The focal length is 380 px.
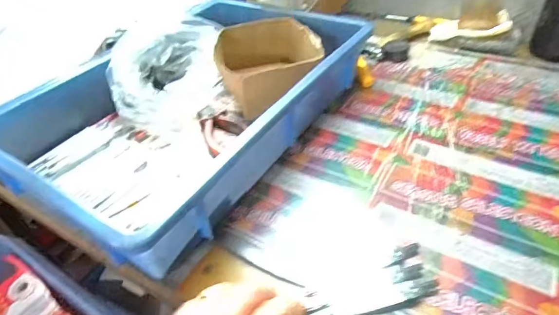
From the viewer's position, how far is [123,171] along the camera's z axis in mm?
432

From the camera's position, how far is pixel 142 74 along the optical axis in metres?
0.50

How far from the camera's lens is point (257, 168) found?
403 mm

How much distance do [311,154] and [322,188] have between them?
0.06m

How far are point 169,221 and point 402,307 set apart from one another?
195mm

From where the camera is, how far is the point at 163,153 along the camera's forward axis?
18.27 inches

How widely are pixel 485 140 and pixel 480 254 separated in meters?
0.17

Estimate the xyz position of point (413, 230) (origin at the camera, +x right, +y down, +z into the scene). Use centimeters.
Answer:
(12.5, 6.8, 35.7)

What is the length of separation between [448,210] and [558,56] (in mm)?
362

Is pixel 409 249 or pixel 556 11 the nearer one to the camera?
pixel 409 249

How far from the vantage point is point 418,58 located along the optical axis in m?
0.60

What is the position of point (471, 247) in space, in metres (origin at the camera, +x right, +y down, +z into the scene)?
(0.170, 0.080, 0.337)

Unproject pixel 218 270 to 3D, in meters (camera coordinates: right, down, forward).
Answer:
(-0.054, 0.100, 0.339)

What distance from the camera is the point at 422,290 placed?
306 millimetres

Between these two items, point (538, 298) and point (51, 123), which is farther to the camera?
point (51, 123)

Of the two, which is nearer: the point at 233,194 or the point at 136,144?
the point at 233,194

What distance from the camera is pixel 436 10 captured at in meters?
0.67

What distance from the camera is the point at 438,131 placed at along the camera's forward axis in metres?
0.46

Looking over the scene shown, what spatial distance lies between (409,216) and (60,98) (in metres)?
0.43

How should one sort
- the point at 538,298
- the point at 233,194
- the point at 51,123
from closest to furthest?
the point at 538,298 → the point at 233,194 → the point at 51,123

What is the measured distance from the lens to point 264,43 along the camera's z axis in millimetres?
596

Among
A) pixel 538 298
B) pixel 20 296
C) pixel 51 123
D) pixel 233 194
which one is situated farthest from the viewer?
pixel 20 296
